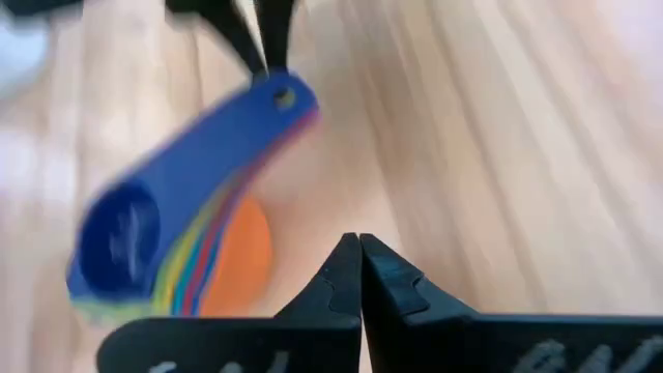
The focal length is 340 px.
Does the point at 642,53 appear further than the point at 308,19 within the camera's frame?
No

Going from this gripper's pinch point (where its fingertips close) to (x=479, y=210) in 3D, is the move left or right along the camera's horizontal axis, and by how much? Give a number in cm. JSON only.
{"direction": "right", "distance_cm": 6.0}

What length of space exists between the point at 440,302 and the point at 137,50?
33.1 centimetres

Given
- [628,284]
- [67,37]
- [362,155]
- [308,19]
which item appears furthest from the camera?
[67,37]

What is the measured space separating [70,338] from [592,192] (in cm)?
33.2

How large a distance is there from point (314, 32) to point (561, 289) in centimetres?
19.7

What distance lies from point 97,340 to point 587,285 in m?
0.289

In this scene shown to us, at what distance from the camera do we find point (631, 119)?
0.142m

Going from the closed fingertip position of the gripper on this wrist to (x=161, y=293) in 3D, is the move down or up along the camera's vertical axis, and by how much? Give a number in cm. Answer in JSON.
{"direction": "down", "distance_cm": 2.3}

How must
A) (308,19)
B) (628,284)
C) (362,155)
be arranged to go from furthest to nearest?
(308,19), (362,155), (628,284)

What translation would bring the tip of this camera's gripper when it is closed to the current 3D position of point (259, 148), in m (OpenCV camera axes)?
(-0.038, -0.034, 0.024)

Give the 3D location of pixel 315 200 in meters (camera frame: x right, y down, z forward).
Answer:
(-0.007, 0.007, 0.192)

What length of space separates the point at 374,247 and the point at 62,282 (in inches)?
11.03

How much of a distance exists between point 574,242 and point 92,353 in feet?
0.968

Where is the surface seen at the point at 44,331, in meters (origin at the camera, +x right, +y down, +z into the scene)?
(-0.216, 0.108, 0.254)

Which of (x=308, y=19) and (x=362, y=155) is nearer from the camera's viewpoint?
(x=362, y=155)

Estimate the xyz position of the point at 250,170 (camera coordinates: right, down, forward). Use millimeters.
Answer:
(-31, -7, 134)

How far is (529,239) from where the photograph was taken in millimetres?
147

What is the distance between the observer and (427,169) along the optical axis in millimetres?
171

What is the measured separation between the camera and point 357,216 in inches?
7.08

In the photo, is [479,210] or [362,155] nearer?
[479,210]

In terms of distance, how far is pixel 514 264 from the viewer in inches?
5.77

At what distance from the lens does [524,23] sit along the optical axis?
6.68 inches

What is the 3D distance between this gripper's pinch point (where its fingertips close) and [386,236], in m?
0.065

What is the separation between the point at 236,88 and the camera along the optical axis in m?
0.236

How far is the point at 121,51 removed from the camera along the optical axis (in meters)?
0.303

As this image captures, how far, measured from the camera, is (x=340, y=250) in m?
0.091
